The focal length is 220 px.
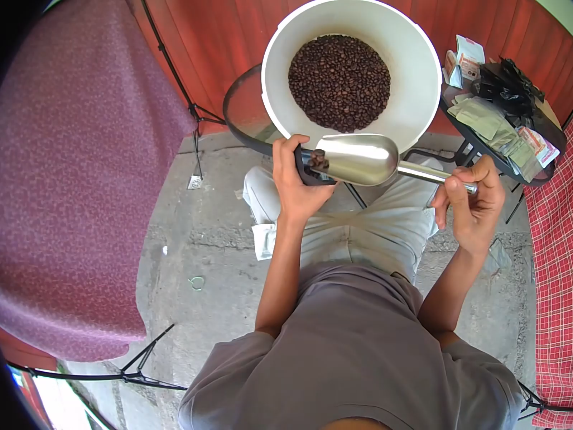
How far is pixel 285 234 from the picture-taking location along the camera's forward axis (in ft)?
1.122

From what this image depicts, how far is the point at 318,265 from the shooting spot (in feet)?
1.355

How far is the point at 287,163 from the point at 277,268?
172 mm

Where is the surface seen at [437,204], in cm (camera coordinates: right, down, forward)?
(15.2, -1.2, 18.6)

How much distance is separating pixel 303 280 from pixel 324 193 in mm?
184

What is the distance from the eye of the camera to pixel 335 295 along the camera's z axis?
0.340 m

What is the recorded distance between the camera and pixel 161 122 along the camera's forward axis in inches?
36.85

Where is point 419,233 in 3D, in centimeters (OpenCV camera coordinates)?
(32.9, 4.7, 47.5)

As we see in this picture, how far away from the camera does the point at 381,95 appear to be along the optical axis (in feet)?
1.170

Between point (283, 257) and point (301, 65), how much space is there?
14.46 inches

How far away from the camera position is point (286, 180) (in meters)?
0.294

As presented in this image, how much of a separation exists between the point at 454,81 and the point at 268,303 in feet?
2.719

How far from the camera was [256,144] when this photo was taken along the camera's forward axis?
47.8 cm

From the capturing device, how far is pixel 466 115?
1.288ft

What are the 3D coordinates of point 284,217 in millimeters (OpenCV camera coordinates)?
(-3, 4, 338)

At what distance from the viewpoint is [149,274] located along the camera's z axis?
1.128 metres

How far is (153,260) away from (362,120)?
1.340m

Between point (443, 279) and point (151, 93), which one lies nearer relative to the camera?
point (443, 279)

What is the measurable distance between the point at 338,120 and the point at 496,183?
0.999 ft
